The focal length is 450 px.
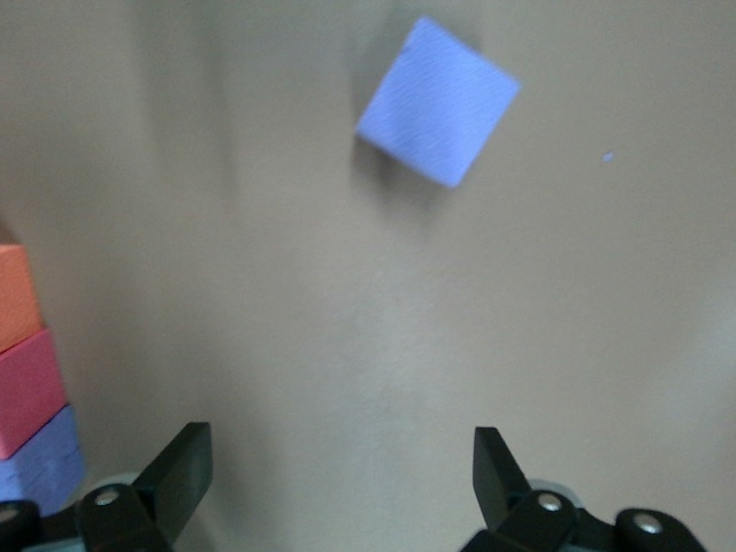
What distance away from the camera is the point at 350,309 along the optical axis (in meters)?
0.310

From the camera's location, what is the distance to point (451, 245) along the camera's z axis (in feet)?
0.986

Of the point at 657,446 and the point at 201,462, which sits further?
the point at 657,446

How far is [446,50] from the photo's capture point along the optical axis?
21.2 cm

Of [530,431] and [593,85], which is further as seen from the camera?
[530,431]

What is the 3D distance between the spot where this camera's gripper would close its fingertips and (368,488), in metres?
0.218

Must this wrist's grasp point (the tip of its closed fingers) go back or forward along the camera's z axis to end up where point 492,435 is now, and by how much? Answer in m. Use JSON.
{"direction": "back", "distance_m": 0.023}

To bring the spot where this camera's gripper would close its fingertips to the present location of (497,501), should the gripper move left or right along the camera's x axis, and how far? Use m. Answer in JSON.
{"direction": "right", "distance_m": 0.045}

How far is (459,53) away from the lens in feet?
0.697

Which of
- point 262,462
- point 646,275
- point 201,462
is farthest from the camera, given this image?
point 262,462

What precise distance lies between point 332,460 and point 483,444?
0.777ft

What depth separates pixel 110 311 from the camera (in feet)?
0.989

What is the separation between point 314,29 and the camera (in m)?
0.258

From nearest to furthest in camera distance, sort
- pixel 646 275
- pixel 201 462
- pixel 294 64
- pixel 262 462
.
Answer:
pixel 201 462, pixel 294 64, pixel 646 275, pixel 262 462

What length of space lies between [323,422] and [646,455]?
26.6cm

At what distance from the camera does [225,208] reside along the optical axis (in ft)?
0.935

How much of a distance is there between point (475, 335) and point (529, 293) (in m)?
0.048

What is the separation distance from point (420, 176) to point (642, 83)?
150mm

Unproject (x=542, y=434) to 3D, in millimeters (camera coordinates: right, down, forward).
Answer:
(135, 121, 350)

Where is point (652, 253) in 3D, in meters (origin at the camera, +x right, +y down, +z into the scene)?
(0.197, -0.019, 0.310)

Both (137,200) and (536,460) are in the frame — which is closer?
(137,200)

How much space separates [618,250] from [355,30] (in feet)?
0.738

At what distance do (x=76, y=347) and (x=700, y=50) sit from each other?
17.77 inches

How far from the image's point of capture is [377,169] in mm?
283

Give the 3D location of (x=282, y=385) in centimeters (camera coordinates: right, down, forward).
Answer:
(-6.5, 7.6, 32.5)

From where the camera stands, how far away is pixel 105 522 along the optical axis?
95 mm

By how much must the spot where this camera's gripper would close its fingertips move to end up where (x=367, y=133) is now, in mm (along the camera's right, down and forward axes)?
(8, -135, 57)
